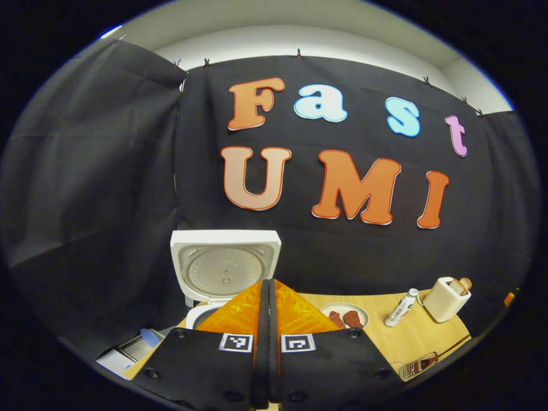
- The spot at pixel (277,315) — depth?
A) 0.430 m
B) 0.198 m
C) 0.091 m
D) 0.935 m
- C)
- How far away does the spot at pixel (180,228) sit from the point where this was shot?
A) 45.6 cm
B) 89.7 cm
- B)
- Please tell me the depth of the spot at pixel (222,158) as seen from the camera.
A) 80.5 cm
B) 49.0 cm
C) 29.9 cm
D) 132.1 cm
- A)
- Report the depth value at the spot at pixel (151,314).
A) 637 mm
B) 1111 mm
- A)
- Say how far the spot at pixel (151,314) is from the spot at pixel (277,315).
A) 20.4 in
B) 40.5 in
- B)
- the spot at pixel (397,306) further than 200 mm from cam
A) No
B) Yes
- B)
